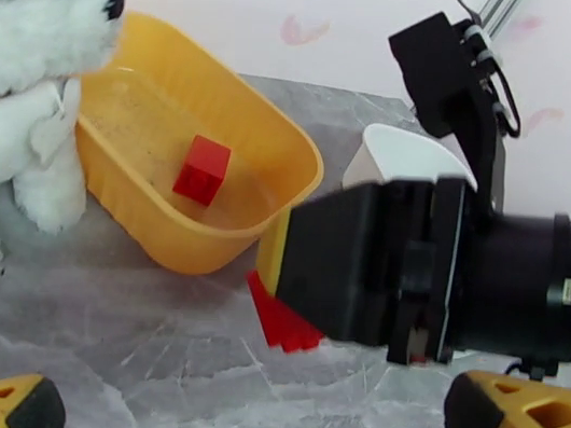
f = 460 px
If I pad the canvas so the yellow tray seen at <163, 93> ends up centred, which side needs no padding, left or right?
right
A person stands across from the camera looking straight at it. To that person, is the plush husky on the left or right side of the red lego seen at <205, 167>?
right
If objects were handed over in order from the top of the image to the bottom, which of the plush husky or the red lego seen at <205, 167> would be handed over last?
the red lego
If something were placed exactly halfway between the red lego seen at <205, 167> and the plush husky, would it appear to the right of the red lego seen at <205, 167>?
no
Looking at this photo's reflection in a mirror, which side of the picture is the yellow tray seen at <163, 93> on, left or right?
right
